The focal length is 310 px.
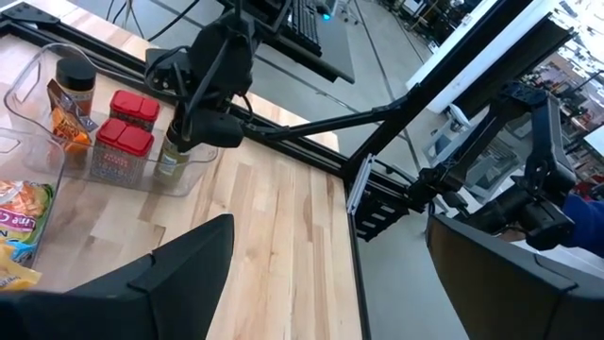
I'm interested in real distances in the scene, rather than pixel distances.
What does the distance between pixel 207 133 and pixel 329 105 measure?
102.47 inches

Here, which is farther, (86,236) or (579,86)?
(579,86)

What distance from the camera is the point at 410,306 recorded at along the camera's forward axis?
1.854m

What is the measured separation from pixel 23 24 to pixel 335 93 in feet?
8.920

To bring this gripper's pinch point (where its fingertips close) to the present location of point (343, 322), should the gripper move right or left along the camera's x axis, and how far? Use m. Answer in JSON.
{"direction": "right", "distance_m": 0.056}

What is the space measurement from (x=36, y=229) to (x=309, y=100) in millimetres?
2502

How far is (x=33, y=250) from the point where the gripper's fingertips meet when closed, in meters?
0.372

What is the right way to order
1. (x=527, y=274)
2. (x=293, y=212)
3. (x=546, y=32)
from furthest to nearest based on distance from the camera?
(x=546, y=32) > (x=293, y=212) > (x=527, y=274)

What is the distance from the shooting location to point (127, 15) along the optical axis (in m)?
1.133

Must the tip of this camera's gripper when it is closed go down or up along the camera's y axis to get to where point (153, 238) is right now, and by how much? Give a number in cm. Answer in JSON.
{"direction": "down", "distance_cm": 7.7}

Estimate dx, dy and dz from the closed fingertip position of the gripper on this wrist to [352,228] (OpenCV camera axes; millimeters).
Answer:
(98, 106, 584)

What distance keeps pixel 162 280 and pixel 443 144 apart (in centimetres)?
245.3

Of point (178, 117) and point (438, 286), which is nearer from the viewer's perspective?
point (178, 117)

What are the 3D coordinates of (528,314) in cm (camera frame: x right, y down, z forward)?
(4.8, 3.1, 6.5)

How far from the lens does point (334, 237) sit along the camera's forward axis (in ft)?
2.121

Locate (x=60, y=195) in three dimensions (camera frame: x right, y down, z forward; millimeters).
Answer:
(-333, 30, 414)

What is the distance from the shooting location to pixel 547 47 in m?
3.464

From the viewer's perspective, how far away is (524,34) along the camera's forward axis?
358.1cm

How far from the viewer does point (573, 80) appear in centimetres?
393.4

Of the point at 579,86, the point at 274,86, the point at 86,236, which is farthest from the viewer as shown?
the point at 579,86

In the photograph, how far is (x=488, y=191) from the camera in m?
2.258

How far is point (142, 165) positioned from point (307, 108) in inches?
88.71

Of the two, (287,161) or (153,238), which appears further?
(287,161)

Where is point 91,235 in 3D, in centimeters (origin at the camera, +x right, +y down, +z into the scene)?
(-28.4, 8.3, 40.3)

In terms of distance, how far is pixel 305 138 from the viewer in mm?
785

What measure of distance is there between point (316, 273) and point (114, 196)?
356 mm

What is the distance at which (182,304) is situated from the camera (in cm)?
7.0
